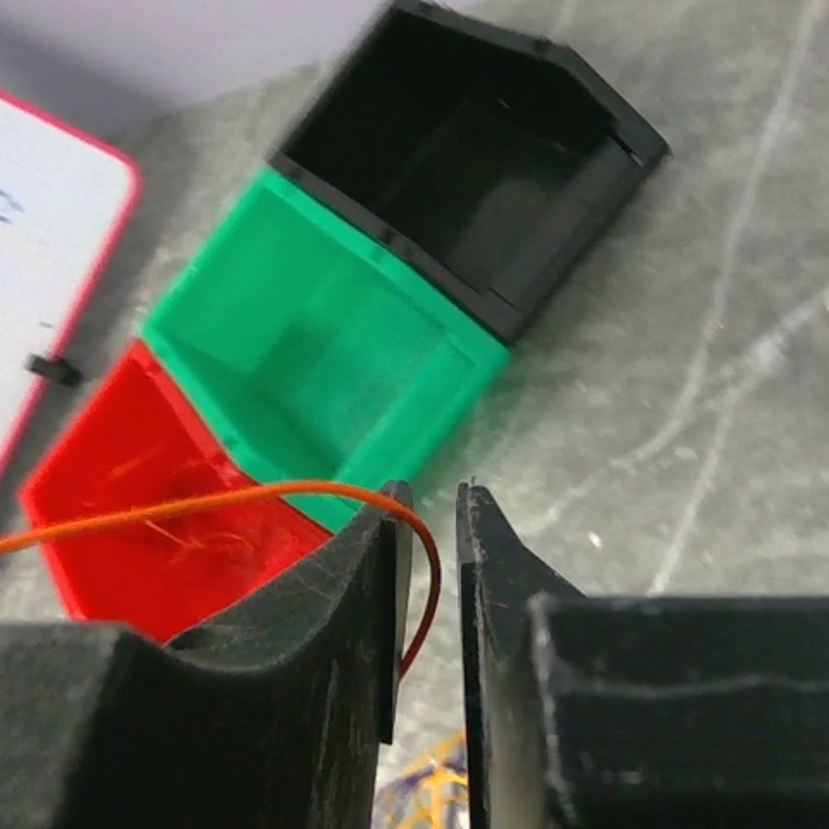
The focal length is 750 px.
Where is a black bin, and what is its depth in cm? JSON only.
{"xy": [467, 145], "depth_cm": 45.8}
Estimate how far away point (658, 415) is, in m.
0.336
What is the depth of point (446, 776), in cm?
31.0
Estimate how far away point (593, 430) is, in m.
0.350
